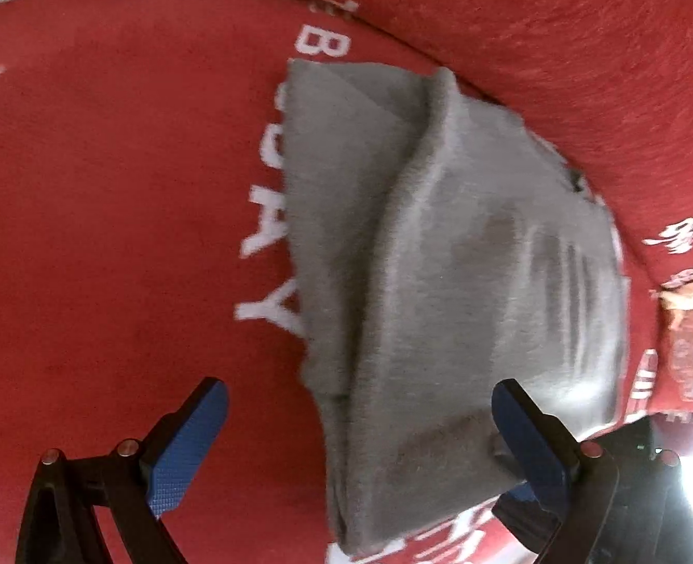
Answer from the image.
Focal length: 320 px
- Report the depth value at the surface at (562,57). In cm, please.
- 15.5 centimetres, roughly.
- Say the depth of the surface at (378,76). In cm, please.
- 16.7 centimetres from the camera.
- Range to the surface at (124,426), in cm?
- Looks like 10.8 centimetres.
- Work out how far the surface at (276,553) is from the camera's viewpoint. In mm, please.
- 135 millimetres or so.
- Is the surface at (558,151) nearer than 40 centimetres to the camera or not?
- Yes.
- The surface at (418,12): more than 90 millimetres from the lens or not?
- Yes.
